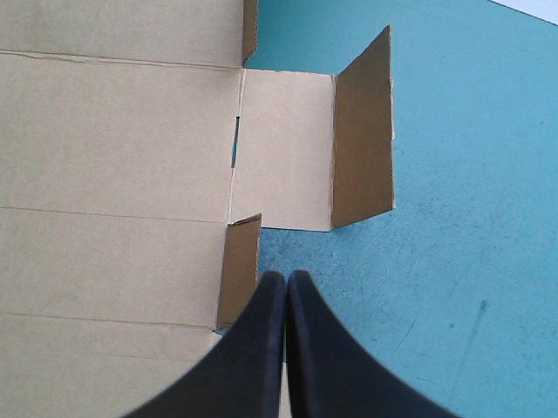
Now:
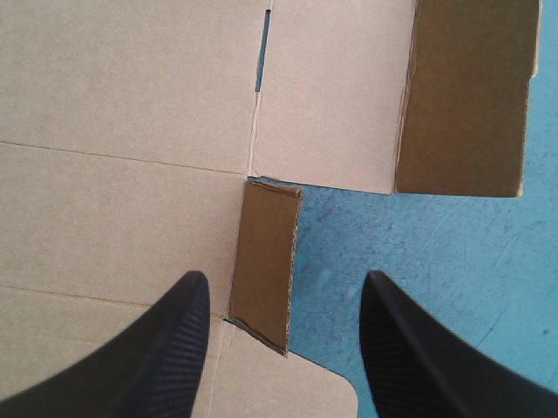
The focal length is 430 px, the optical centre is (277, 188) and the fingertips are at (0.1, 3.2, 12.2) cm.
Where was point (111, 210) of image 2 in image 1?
[129, 254]
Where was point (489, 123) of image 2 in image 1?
[375, 170]
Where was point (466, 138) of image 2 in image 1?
[365, 181]
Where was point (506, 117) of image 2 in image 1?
[383, 165]
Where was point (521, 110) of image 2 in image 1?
[389, 158]
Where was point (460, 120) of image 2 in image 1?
[361, 173]
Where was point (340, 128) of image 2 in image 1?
[290, 188]
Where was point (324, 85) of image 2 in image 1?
[278, 161]
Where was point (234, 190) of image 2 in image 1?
[218, 234]
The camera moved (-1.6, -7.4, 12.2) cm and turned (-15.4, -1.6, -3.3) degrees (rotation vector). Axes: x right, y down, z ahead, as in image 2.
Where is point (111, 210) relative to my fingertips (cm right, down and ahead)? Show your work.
In image 1: (129, 254)
Lens distortion: small
Without the rotation = (129, 254) rotated by (15.4, 1.6, 3.3) degrees = (142, 129)
Parallax in y = 129 − 210 = -81 px
Pixels from centre = 129 − 188 = -59 px
Depth = (focal length × move down − pixels from centre × move ahead) ÷ parallax = (430 × (-7.4) − (-59) × 12.2) ÷ (-81) = (-3182 − (-719.8)) ÷ (-81) = -2462.2 ÷ (-81) = 30.4 cm
Right of the camera = (x − centre x) × depth ÷ focal length = (111 − 277) × 30.4 ÷ 430 = -11.7 cm
Down from the camera = (y − centre y) × depth ÷ focal length = (210 − 188) × 30.4 ÷ 430 = 1.6 cm
Offset = (right, down, depth) − fingertips = (-11.7, 1.6, 30.4) − (0.1, 3.2, 12.2) = (-11.8, -1.6, 18.2) cm
Would closing now pinch that exact spot? no
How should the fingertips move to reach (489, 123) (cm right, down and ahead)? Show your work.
In image 1: (375, 170)
Lens distortion: small
Without the rotation = (375, 170) rotated by (15.4, 1.6, 3.3) degrees = (397, 56)
Parallax in x = 397 − 489 = -92 px
Pixels from centre = 397 − 277 = 120 px
Depth = (focal length × move right − pixels from centre × move ahead) ÷ parallax = (430 × (-1.6) − 120 × 12.2) ÷ (-92) = (-688 − 1464) ÷ (-92) = -2152 ÷ (-92) = 23.4 cm
Right of the camera = (x − centre x) × depth ÷ focal length = (489 − 277) × 23.4 ÷ 430 = 11.5 cm
Down from the camera = (y − centre y) × depth ÷ focal length = (123 − 188) × 23.4 ÷ 430 = -3.5 cm
Offset = (right, down, depth) − fingertips = (11.5, -3.5, 23.4) − (0.1, 3.2, 12.2) = (11.4, -6.7, 11.2) cm
Would closing now pinch that exact spot? no
